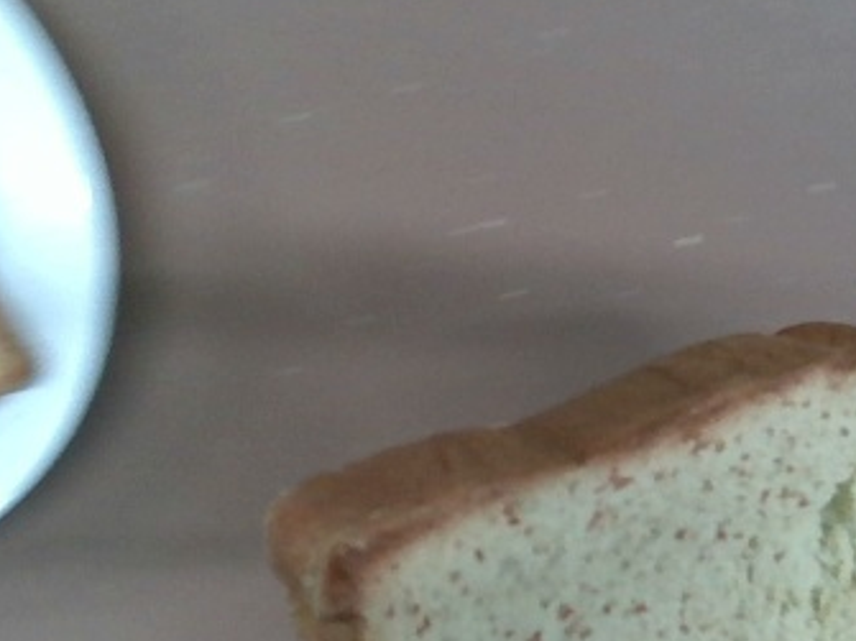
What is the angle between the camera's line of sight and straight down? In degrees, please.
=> 21 deg.
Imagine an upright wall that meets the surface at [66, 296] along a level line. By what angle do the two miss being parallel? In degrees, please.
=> 73 deg.
